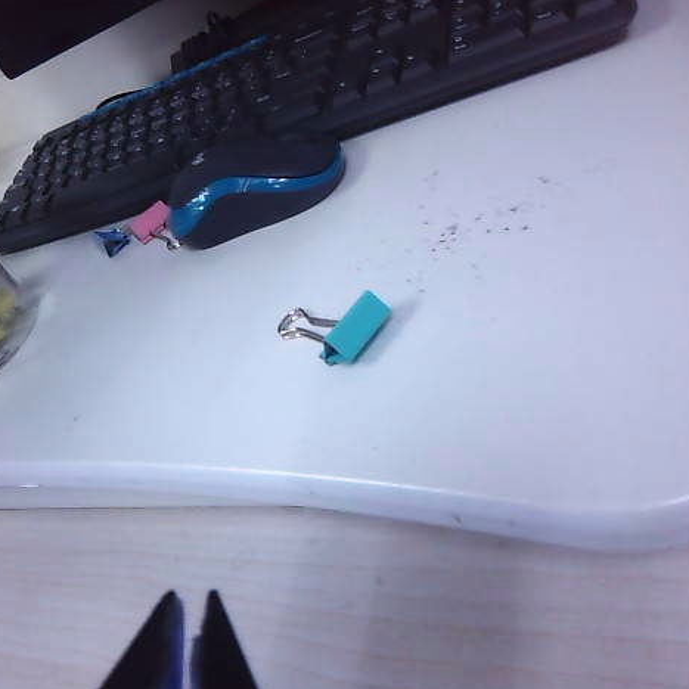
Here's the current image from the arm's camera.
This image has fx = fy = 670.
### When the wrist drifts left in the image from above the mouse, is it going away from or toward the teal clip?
Away from.

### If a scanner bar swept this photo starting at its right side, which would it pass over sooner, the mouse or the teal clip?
The teal clip.

